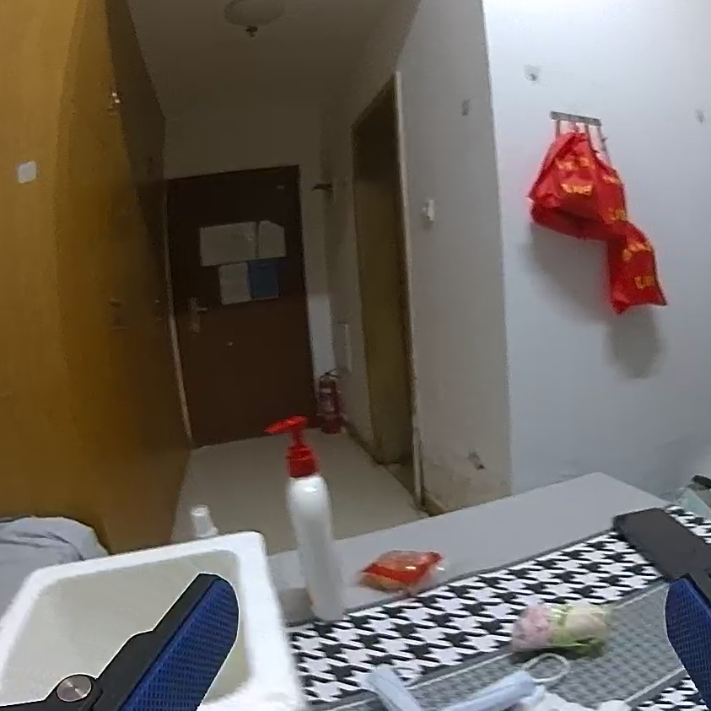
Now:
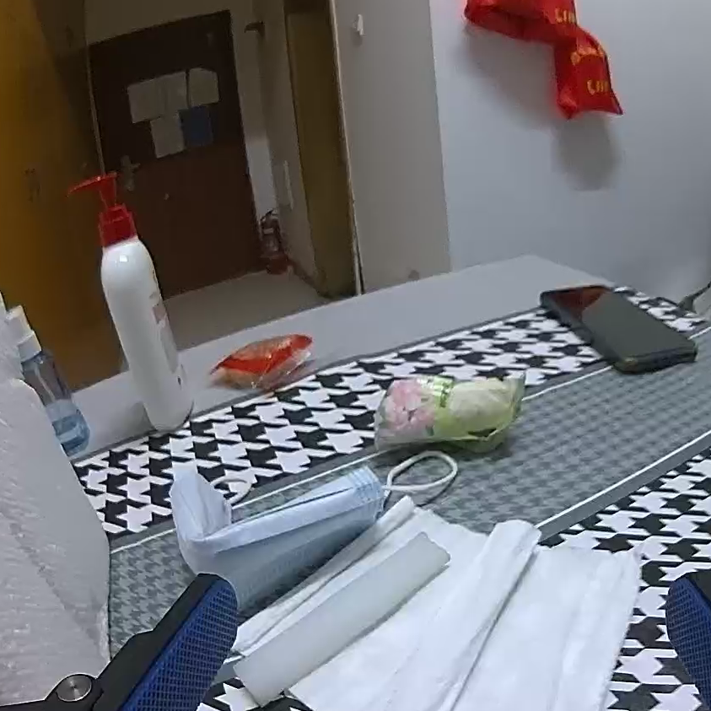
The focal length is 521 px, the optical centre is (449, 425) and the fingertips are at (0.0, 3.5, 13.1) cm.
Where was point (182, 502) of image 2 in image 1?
[391, 689]
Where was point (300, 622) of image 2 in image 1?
out of view
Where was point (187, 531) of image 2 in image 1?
out of view
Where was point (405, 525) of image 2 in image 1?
[540, 703]
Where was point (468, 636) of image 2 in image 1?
out of view
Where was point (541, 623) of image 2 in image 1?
out of view
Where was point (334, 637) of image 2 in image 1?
out of view
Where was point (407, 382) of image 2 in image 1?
[535, 606]
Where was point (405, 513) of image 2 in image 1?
[539, 695]
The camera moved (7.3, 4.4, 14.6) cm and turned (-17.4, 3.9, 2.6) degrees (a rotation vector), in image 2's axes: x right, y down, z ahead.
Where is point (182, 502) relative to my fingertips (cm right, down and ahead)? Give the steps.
Match in image 1: (391, 689)
Lens distortion: too large to triangulate
Depth by eye ≈ 23.1 cm
Right of the camera ≈ -13.2 cm
Down from the camera ≈ 3.8 cm
From the fingertips = (right, down, depth) - fingertips = (-13.2, 3.8, 23.1) - (0.0, 3.5, 13.1) = (-13.2, 0.3, 10.0) cm
Between the fingers? no
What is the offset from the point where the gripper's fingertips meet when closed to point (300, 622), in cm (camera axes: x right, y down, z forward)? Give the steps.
Match in image 1: out of view, so can't triangulate
Depth by eye ≈ 20.2 cm
Right of the camera ≈ -6.3 cm
Down from the camera ≈ 8.3 cm
From the fingertips = (right, down, depth) - fingertips = (-6.3, 8.3, 20.2) - (0.0, 3.5, 13.1) = (-6.3, 4.8, 7.1) cm
Between the fingers? no
